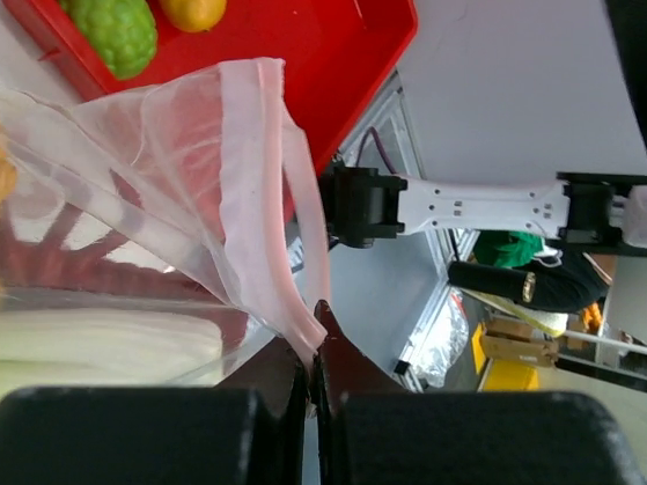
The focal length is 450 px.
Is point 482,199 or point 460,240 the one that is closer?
point 482,199

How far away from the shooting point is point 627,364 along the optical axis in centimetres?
374.9

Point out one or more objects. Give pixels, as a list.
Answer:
- pink zipper (289, 286)
- pale-green stalk (81, 355)

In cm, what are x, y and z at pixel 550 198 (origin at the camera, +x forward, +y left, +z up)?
(49.1, -24.4, 4.7)

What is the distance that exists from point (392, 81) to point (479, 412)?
76.1cm

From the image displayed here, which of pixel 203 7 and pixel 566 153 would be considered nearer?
pixel 203 7

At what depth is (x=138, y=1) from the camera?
32.1 centimetres

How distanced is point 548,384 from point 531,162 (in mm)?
3996

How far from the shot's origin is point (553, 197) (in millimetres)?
490

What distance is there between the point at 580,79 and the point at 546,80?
0.04 meters

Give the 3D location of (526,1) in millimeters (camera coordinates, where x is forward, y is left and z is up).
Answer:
(576, -255, 303)

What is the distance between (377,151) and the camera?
0.73 m

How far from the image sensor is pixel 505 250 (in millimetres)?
1384

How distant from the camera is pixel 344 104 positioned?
1.789ft

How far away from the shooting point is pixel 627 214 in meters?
0.48

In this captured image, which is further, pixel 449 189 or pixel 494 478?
pixel 449 189

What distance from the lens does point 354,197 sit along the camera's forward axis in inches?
19.10

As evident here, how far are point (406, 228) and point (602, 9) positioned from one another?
1.160 feet
